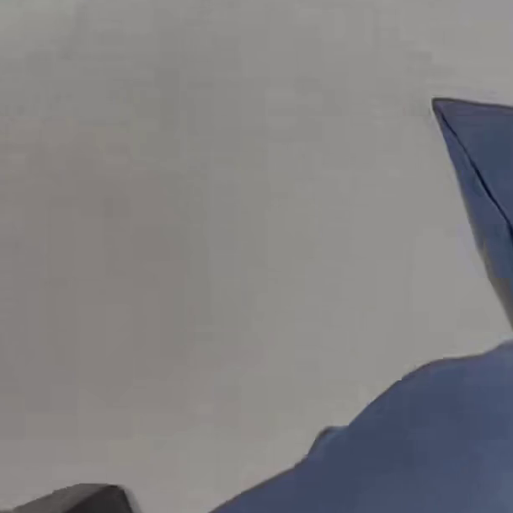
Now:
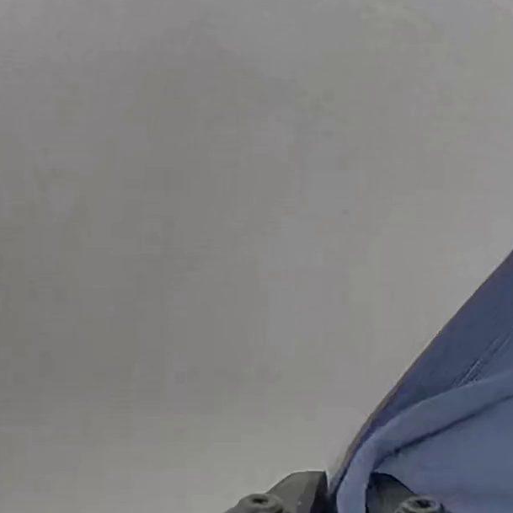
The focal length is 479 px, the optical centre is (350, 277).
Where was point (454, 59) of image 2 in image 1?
[364, 162]
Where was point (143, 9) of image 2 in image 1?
[7, 135]
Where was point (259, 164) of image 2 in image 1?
[93, 376]
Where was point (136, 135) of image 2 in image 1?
out of view
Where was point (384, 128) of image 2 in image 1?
[253, 298]
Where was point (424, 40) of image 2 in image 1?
[328, 138]
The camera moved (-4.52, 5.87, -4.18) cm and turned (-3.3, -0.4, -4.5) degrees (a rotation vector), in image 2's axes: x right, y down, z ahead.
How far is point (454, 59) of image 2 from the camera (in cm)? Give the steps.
Match in image 1: (364, 162)
Lens distortion: too large to triangulate
Estimated depth ≈ 24.1 cm
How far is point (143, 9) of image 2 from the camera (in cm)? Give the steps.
Match in image 1: (7, 135)
Lens distortion: too large to triangulate
Estimated depth ≈ 23.3 cm
